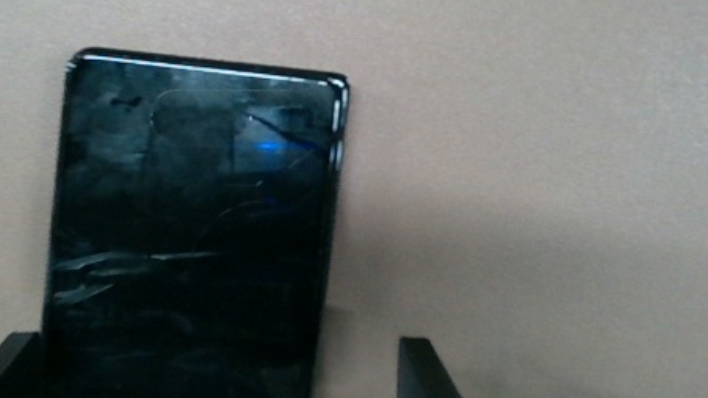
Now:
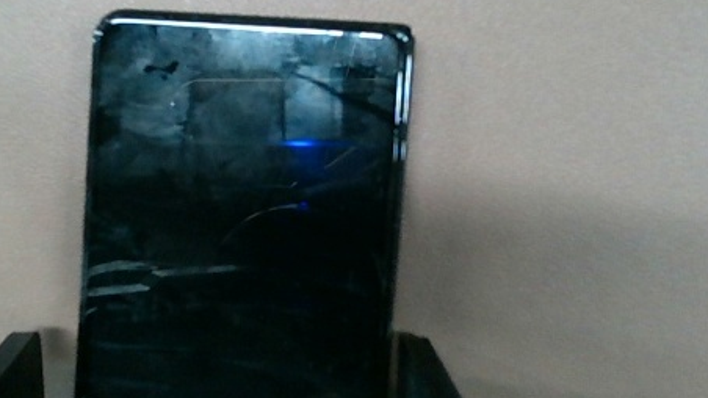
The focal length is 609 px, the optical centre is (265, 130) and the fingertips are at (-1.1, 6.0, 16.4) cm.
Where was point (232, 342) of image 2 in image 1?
[181, 346]
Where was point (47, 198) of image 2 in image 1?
[16, 211]
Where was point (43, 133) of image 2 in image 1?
[14, 153]
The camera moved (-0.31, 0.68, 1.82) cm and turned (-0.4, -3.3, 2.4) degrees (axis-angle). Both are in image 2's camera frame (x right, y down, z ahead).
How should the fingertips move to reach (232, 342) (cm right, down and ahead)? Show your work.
In image 1: (181, 346)
Lens distortion: small
Corrected for the turn = (181, 346) rotated by (0.4, 3.3, -2.4) degrees = (226, 343)
Disparity in x = 226 - 232 = -6 px, too small to triangulate
Depth ≈ 13.3 cm
Right of the camera = (x - centre x) · depth / focal length = (232 - 265) · 13.3 / 609 = -0.7 cm
Down from the camera = (y - centre y) · depth / focal length = (342 - 130) · 13.3 / 609 = 4.6 cm
From the fingertips = (right, down, depth) - fingertips = (-0.7, 4.6, 13.3) - (-1.1, 6.0, 16.4) = (0.4, -1.4, -3.1) cm
Between the fingers? maybe
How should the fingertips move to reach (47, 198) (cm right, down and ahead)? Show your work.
In image 1: (16, 211)
Lens distortion: small, but the parallax is too slight for a reliable depth
Depth ≈ 15.0 cm
Right of the camera = (x - centre x) · depth / focal length = (47 - 265) · 15.0 / 609 = -5.4 cm
Down from the camera = (y - centre y) · depth / focal length = (198 - 130) · 15.0 / 609 = 1.7 cm
From the fingertips = (right, down, depth) - fingertips = (-5.4, 1.7, 15.0) - (-1.1, 6.0, 16.4) = (-4.3, -4.3, -1.4) cm
Between the fingers? no
